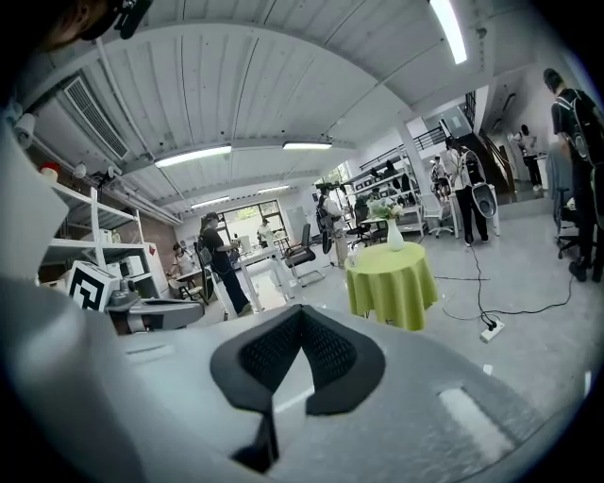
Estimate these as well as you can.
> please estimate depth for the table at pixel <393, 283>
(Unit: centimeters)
That's 58.3 cm.
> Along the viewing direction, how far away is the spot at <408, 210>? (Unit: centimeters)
Roughly 258.8 cm.
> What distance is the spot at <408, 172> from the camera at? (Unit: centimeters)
The spot at <408, 172> sits about 244.0 cm away.
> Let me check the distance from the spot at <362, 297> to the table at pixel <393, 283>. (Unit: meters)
About 0.187 m apart.
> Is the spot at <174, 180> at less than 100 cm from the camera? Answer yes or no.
no
